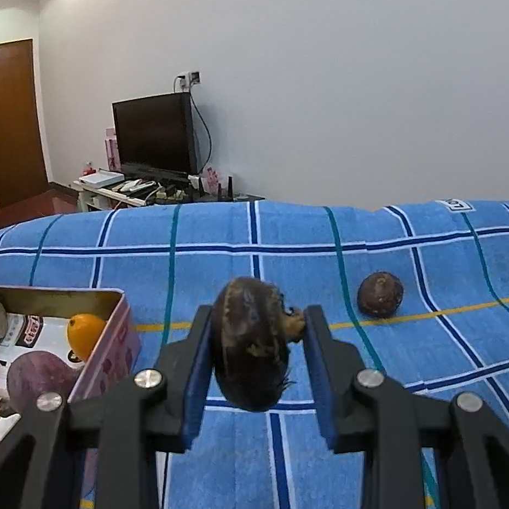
If the image were flipped vertically, which would be further left, the purple fruit at x=35, y=378 or the dark brown round fruit at x=249, y=343? -> The purple fruit
If this photo were mirrored by mistake, on which side of the purple fruit at x=35, y=378 would the dark brown round fruit at x=249, y=343 appear, left or right? -> Left
To push the open pink tin at x=104, y=293 off the farther of the photo's left and right edges, which side of it do I poke, left or right? -> Left
Suppose the cloth at x=433, y=350 gets nudged to the left in the picture; would it end up more centred? -> Yes
